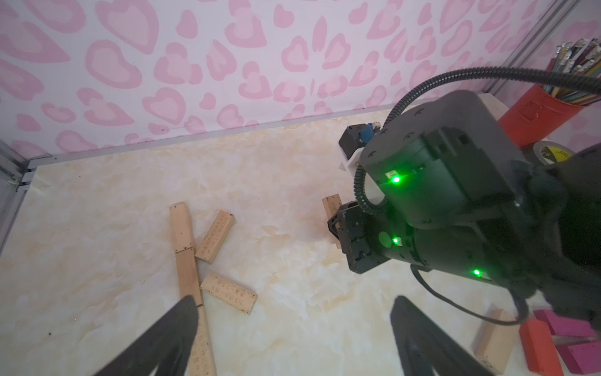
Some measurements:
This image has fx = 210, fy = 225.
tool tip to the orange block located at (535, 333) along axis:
10 centimetres
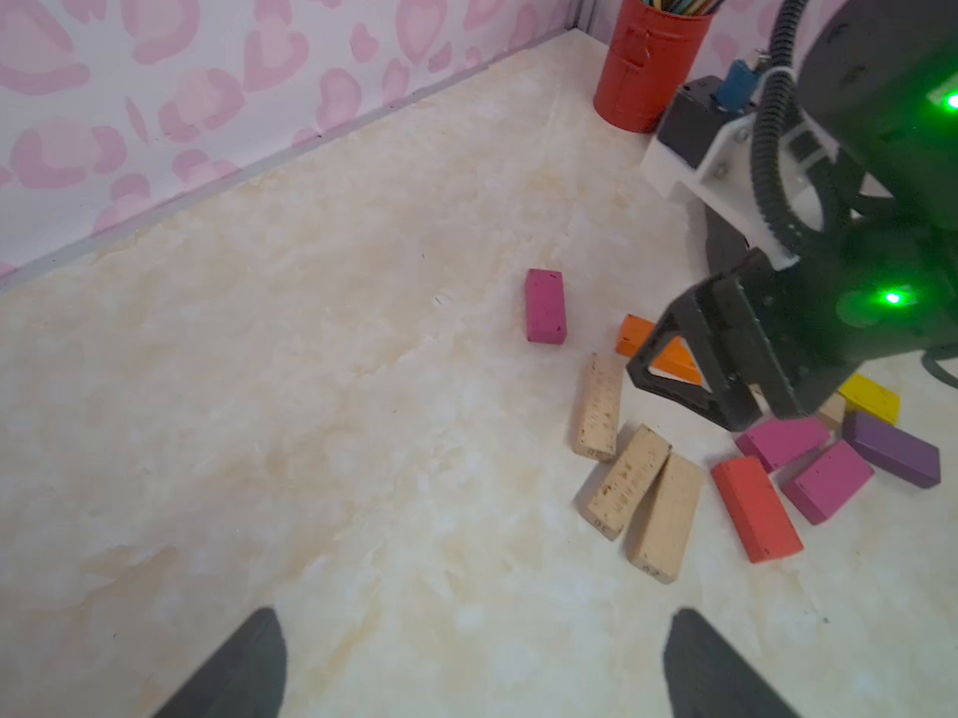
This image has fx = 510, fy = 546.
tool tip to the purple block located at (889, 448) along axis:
23 centimetres
